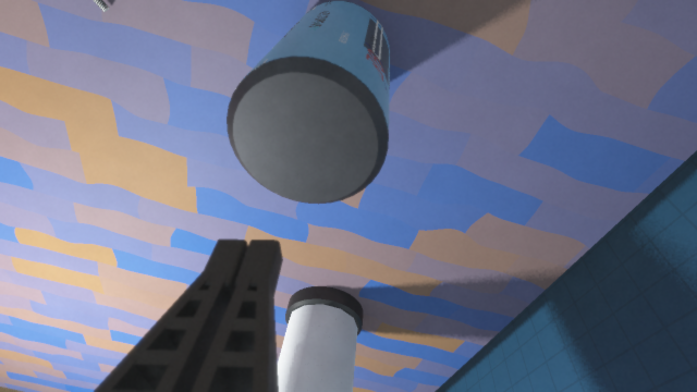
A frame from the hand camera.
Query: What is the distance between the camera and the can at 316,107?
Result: Looking through the camera, the can at 316,107 is about 128mm away.
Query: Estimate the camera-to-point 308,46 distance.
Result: The distance from the camera to point 308,46 is 132mm.
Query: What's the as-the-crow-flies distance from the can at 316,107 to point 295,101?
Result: A string stretched from the can at 316,107 to point 295,101 would measure 8mm.
